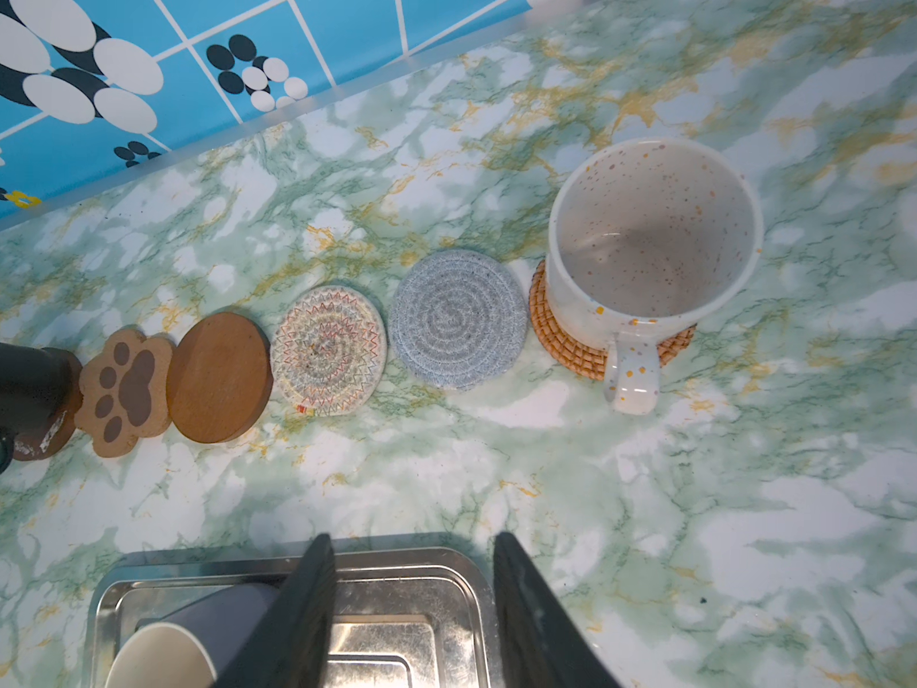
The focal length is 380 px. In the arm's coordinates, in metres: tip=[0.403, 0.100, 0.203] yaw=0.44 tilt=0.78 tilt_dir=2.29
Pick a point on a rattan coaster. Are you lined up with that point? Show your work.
Rattan coaster: pixel (555, 340)
Spot straight below the gripper: (475, 491)
Offset right in the picture ≈ 0.060 m
Offset up in the picture ≈ 0.097 m
Picture right, in the arm's axes = (cos(yaw), sin(yaw)) = (cos(0.44), sin(0.44)) = (0.905, 0.426)
Picture up, in the arm's axes = (-sin(yaw), cos(yaw)) = (-0.426, 0.905)
Move = offset right * picture right + offset up * picture up = 0.060 * (0.905, 0.426) + 0.097 * (-0.426, 0.905) = (0.013, 0.113) m
Target = tip + move = (0.403, 0.100) + (0.013, 0.113) = (0.416, 0.213) m
Length of the move = sqrt(0.013^2 + 0.113^2) = 0.114 m
Lined up (within 0.02 m)? 0.114 >= 0.02, so no
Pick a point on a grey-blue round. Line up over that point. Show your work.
Grey-blue round: pixel (459, 319)
Spot straight below the gripper: (475, 491)
Offset right in the picture ≈ -0.007 m
Offset up in the picture ≈ 0.117 m
Picture right, in the arm's axes = (cos(yaw), sin(yaw)) = (cos(0.44), sin(0.44)) = (0.905, 0.426)
Picture up, in the arm's axes = (-sin(yaw), cos(yaw)) = (-0.426, 0.905)
Move = offset right * picture right + offset up * picture up = -0.007 * (0.905, 0.426) + 0.117 * (-0.426, 0.905) = (-0.056, 0.103) m
Target = tip + move = (0.403, 0.100) + (-0.056, 0.103) = (0.347, 0.203) m
Length of the move = sqrt((-0.056)^2 + 0.103^2) = 0.117 m
Lined up already (within 0.02 m)? 0.117 >= 0.02, so no
